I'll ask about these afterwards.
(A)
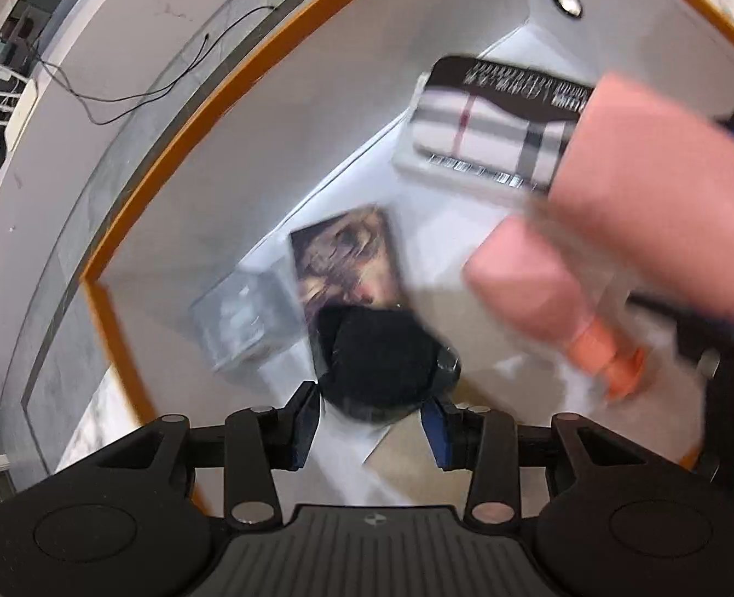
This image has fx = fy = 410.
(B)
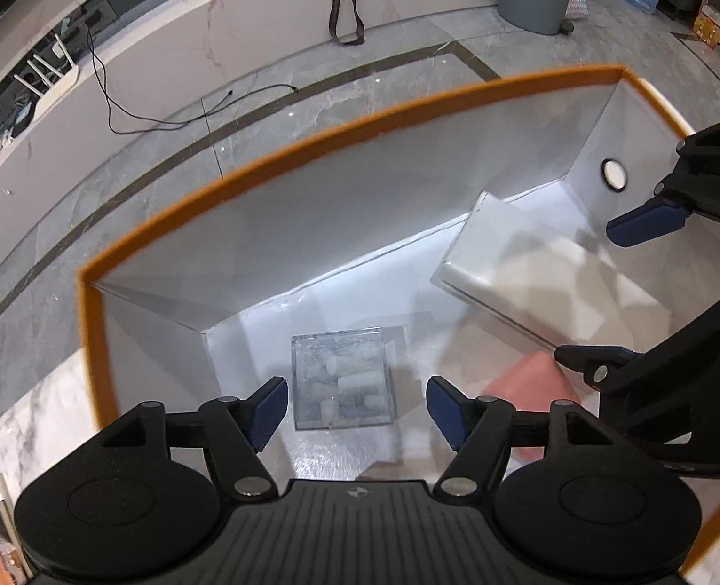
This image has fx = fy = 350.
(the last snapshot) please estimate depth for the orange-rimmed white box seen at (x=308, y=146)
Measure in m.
0.115 metres
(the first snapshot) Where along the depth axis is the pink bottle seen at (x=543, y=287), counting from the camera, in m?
0.151 metres
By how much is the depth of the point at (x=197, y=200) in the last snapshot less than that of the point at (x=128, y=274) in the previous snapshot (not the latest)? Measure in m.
0.085 metres
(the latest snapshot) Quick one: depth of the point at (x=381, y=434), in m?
0.186 metres
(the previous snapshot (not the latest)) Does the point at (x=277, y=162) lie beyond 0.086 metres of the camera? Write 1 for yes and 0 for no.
1
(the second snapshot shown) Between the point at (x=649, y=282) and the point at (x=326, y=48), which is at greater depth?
the point at (x=326, y=48)
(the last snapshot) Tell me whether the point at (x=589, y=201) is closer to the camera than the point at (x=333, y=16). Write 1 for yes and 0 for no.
1
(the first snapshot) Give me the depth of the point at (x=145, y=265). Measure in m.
0.205 metres
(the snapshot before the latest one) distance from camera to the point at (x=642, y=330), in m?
0.164 metres
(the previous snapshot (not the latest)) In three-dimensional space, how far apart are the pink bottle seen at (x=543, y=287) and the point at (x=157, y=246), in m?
0.193 metres
